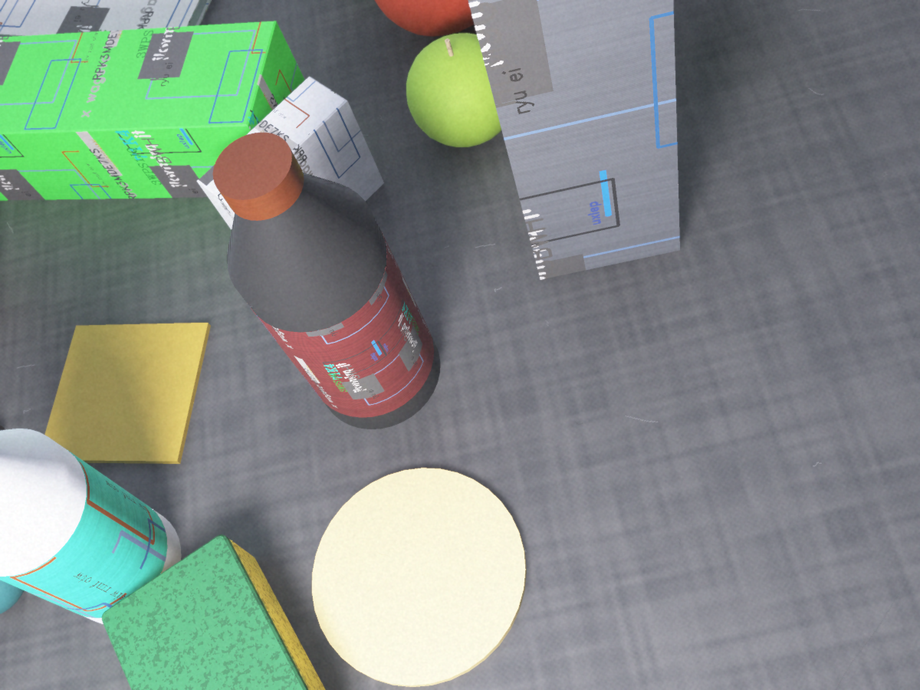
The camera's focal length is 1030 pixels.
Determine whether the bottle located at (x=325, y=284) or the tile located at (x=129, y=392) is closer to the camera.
the bottle
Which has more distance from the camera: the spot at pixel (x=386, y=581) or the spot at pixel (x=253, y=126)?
the spot at pixel (x=253, y=126)
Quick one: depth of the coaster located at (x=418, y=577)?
45.9 centimetres
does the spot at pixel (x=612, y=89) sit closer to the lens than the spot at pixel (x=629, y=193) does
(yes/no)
yes
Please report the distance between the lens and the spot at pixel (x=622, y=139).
43.3 centimetres
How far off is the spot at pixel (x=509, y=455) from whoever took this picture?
48.2 centimetres
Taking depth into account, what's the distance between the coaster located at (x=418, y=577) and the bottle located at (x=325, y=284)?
14.6 centimetres
